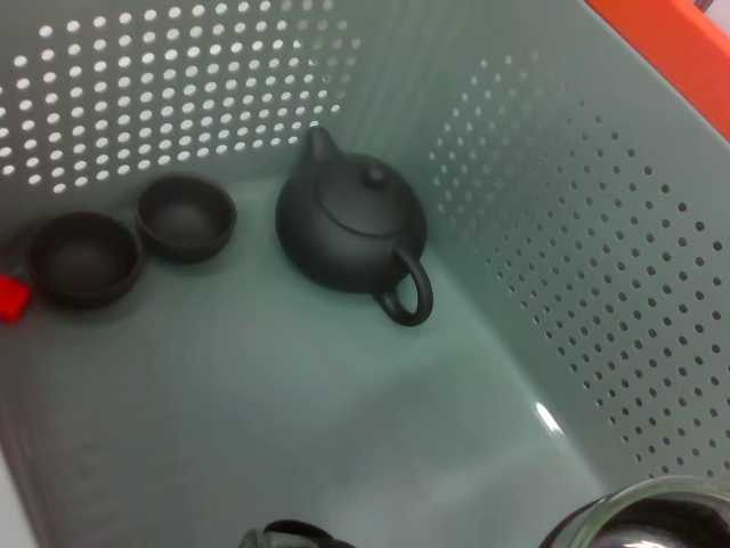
The small red block at <16, 293> would end up on which side, left or right, if the picture were turned through 360°?
a) right b) left
=> b) left
If you extend the line from the small red block at <16, 293> through the dark teapot beyond the dark teapot, does it keep heading right or left horizontally?
a) right b) left
=> a) right
